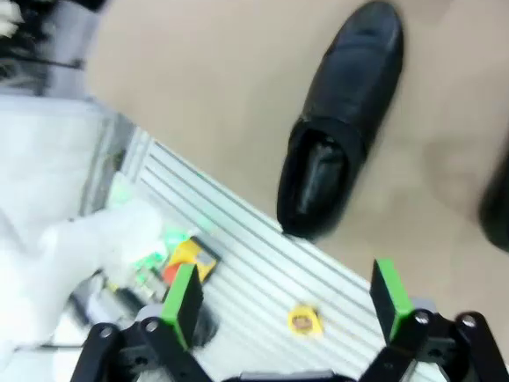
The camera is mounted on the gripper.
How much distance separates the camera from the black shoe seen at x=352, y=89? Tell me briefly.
The black shoe seen at x=352, y=89 lies at roughly 28.6 cm from the camera.

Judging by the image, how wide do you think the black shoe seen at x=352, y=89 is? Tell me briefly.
The black shoe seen at x=352, y=89 measures 7.2 cm across.

